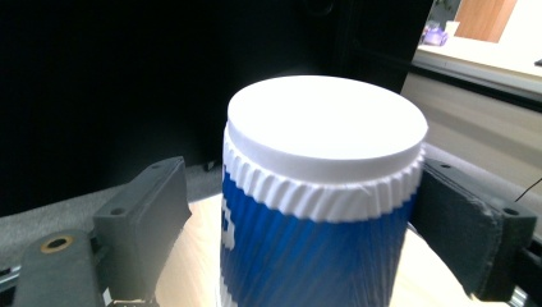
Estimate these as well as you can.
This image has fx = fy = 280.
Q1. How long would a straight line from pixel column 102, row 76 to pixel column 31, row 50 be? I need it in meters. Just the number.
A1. 0.160

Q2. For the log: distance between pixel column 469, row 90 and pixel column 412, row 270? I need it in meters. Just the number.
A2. 0.859

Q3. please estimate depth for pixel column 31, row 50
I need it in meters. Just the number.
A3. 0.691

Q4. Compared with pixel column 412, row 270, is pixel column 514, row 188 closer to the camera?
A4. No.

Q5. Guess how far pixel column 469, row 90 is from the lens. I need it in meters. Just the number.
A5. 1.015

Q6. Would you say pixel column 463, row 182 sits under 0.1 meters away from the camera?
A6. Yes.

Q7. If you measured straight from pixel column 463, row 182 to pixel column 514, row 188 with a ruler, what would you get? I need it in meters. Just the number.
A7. 1.619

